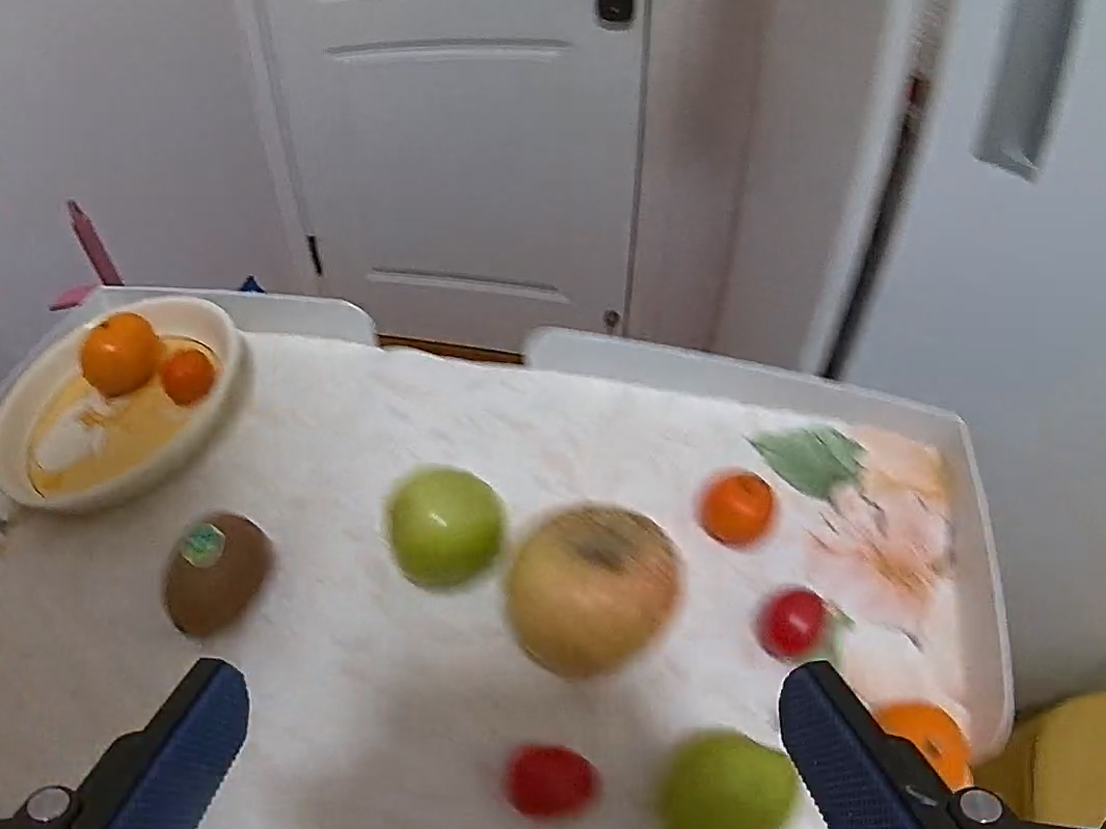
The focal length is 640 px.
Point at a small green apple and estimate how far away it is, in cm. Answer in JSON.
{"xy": [446, 522], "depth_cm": 27.0}
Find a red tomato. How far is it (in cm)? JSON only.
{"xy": [549, 779], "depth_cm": 21.8}
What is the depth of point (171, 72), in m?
0.86
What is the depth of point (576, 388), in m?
0.38
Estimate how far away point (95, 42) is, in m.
0.67
